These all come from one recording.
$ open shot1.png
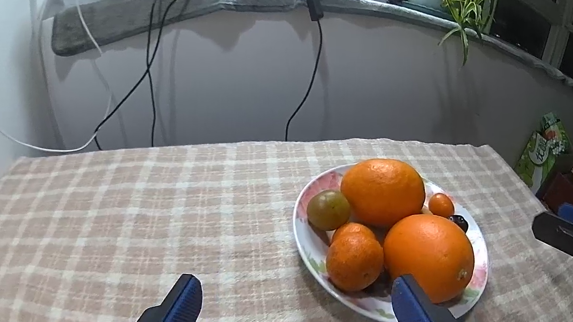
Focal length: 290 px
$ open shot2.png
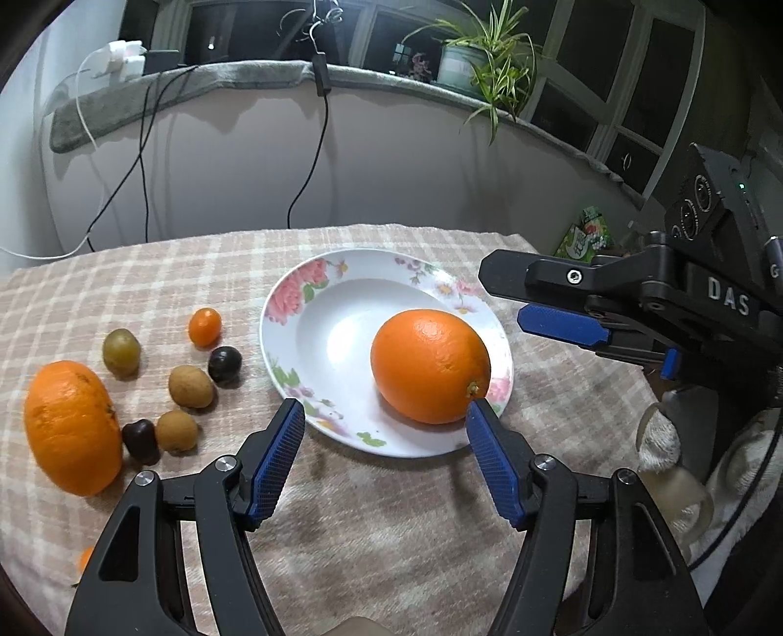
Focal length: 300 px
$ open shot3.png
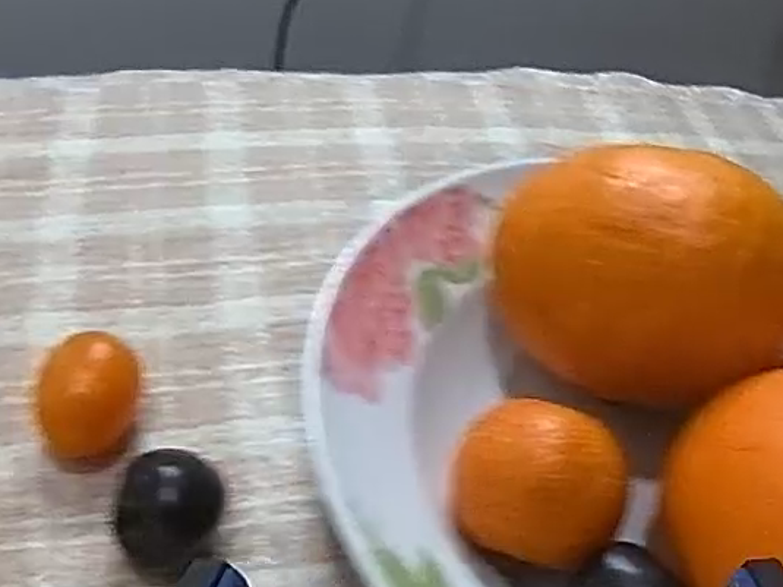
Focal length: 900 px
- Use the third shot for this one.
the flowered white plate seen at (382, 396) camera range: 18.7 cm.
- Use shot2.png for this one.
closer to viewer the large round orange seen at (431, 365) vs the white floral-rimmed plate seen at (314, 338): The large round orange.
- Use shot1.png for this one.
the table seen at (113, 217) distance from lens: 24.7 cm.
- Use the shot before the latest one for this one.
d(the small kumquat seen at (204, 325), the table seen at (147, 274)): 12.0 cm.
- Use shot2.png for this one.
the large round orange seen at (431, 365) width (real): 6.5 cm.
